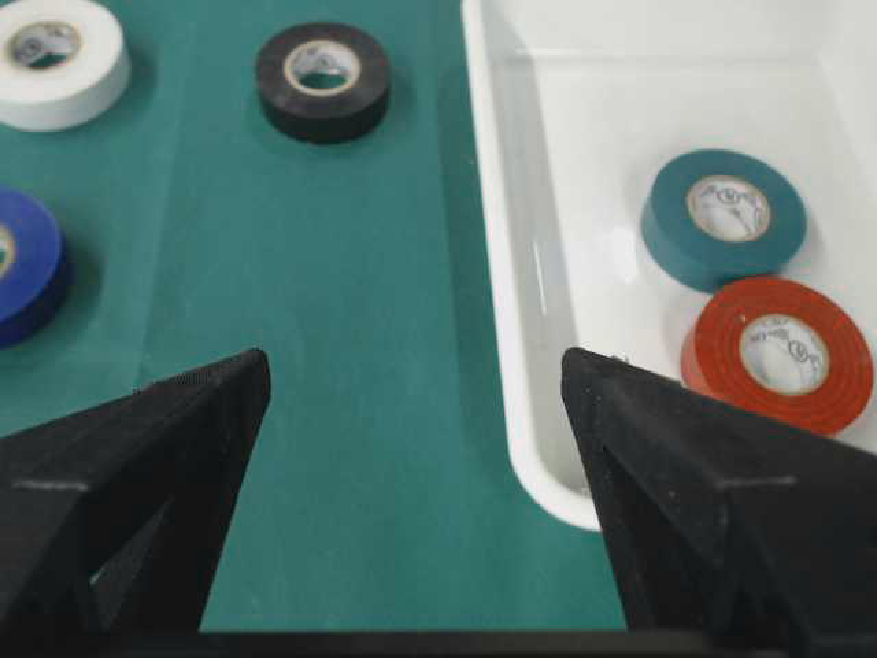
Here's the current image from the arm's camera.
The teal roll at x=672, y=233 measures 7.4 cm across.
